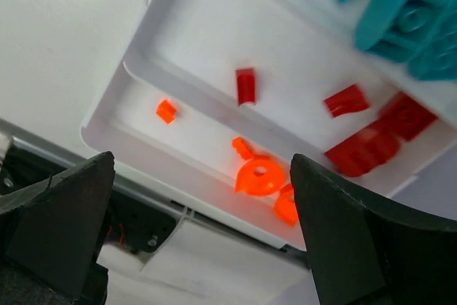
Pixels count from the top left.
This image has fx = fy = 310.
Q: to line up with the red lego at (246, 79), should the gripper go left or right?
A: right
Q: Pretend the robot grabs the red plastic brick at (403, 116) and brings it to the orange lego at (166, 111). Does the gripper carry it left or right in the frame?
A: left
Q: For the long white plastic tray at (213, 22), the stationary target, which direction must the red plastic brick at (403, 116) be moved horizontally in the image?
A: left
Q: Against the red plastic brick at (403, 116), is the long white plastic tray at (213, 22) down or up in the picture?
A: up
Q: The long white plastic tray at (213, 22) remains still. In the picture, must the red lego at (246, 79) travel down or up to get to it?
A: up
